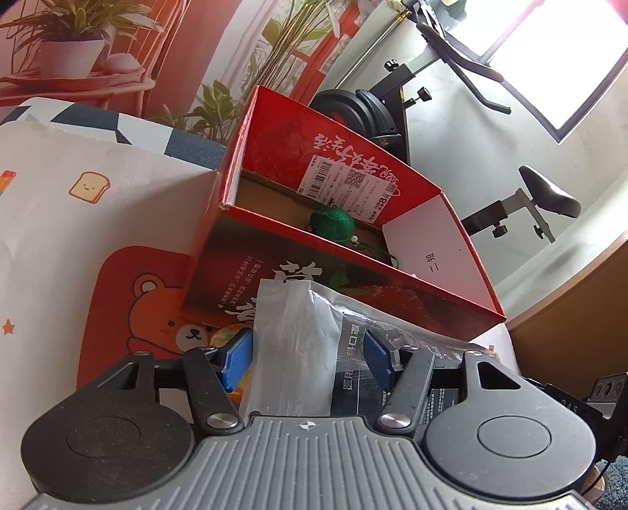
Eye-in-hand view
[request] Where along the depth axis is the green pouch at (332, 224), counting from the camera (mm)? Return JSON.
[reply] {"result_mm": 339}
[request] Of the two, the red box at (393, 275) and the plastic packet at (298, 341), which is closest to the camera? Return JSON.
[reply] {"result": "plastic packet"}
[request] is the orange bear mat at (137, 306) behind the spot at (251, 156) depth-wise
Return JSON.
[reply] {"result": false}
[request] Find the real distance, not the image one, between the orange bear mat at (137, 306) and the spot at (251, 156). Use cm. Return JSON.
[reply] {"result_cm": 23.3}
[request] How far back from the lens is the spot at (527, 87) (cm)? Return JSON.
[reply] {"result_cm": 86.3}
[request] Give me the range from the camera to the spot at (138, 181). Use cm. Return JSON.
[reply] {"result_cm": 28.0}
